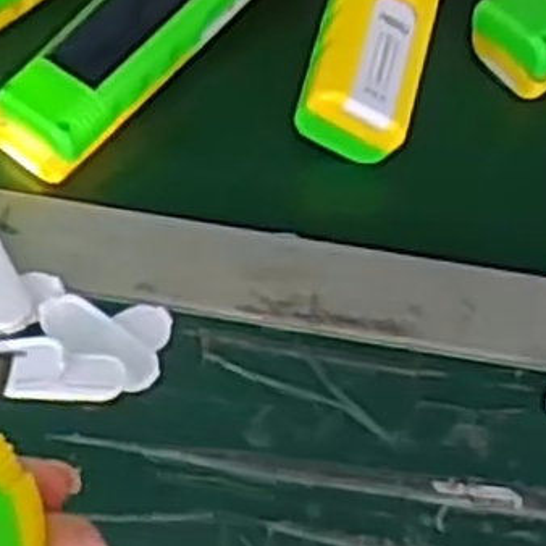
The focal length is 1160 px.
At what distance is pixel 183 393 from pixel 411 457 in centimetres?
8.6

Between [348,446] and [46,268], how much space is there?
0.13 meters

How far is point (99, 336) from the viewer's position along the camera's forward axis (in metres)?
0.42

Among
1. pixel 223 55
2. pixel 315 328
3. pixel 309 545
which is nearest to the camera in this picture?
pixel 309 545

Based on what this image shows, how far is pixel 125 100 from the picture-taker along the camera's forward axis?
0.46 meters

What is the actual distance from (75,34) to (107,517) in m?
0.20

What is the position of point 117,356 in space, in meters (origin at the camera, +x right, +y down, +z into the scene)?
(-0.057, 0.030, 0.420)

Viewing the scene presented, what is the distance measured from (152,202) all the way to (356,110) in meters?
0.10

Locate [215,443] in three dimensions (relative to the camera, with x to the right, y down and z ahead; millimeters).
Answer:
(-21, 62, 416)

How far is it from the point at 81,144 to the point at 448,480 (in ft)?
0.62

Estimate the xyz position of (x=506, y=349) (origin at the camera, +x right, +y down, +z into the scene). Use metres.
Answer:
(0.087, 0.029, 0.439)

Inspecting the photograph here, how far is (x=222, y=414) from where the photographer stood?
0.42 metres

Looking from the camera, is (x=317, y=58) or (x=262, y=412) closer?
(x=262, y=412)

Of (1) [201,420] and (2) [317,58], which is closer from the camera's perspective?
(1) [201,420]

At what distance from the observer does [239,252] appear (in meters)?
0.46

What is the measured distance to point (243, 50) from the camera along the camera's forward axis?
0.51m

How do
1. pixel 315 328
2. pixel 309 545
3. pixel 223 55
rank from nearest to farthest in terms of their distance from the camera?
pixel 309 545 → pixel 315 328 → pixel 223 55

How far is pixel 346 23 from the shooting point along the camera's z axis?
0.48 meters

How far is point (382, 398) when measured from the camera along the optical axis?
1.407 ft

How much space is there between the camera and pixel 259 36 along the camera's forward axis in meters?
0.52

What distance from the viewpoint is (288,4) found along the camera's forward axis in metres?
0.52

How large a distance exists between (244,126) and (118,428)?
0.16 metres

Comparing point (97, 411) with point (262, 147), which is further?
point (262, 147)
